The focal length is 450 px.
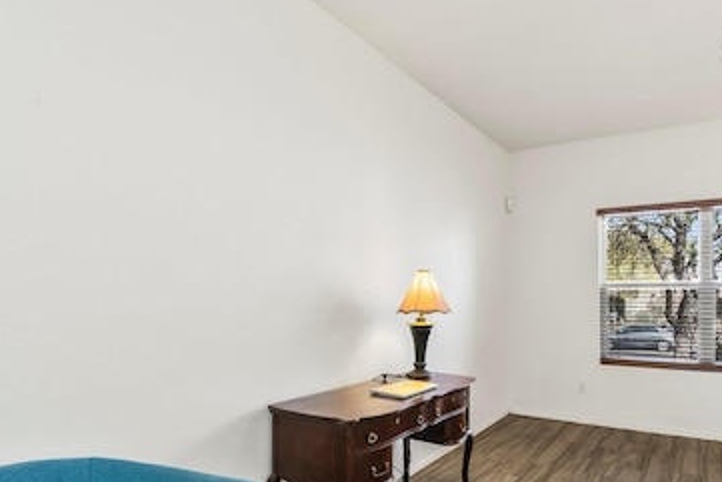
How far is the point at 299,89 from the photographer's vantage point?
249 cm

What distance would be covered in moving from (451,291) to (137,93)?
2383 millimetres

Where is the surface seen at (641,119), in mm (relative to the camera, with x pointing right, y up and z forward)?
(2379, 1030, 3533)

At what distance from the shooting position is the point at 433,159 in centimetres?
344

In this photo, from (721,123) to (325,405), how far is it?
3.87 meters

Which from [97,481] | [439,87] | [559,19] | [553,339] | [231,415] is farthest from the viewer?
[553,339]

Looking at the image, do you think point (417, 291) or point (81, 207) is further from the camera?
point (417, 291)

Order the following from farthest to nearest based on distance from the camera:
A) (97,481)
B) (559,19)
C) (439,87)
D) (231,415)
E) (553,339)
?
(553,339) > (439,87) > (559,19) > (231,415) > (97,481)

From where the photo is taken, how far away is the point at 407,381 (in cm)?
253

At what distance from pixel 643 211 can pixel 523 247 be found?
1.18 meters

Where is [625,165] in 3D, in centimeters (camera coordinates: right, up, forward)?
(246, 70, 386)

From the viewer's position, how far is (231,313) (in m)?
2.08

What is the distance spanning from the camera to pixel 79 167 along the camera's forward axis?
1.74m

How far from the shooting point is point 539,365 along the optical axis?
414cm

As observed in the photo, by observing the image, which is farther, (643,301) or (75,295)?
(643,301)

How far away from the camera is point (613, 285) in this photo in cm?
383

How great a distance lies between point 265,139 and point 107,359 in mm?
1127

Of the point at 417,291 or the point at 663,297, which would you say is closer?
the point at 417,291

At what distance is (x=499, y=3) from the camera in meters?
2.37

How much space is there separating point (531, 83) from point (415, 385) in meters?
2.23

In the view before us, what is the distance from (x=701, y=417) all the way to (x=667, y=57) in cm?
286

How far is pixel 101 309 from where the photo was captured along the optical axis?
1.73 m

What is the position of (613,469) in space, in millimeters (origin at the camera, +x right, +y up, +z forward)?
(1779, -1621, 2731)
